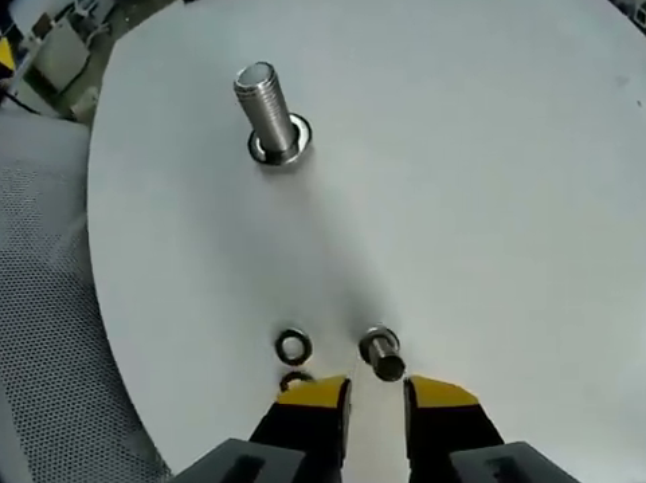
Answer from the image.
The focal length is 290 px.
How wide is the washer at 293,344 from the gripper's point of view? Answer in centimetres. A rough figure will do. 2 centimetres
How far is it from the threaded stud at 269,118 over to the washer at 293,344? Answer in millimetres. 113 millimetres
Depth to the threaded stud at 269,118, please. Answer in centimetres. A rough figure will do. 12 centimetres
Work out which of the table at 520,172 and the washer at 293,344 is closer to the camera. the washer
